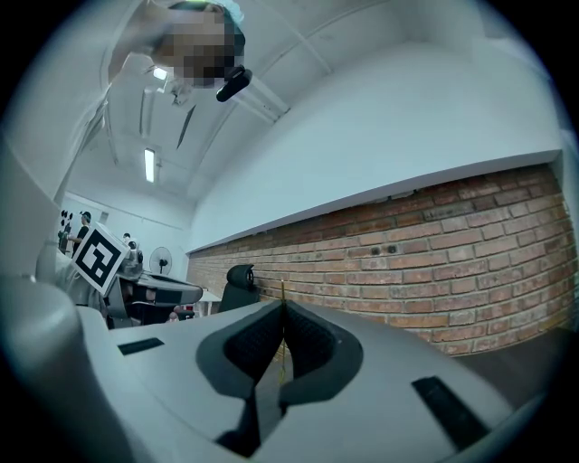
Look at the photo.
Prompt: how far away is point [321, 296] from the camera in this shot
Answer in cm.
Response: 65 centimetres.

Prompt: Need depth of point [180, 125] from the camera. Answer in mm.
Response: 1579 millimetres.

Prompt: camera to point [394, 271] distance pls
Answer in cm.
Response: 46 centimetres.

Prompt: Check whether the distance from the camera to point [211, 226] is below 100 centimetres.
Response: No.

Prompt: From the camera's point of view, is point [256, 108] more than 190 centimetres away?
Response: No.

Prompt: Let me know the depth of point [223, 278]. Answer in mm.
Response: 1464 millimetres.

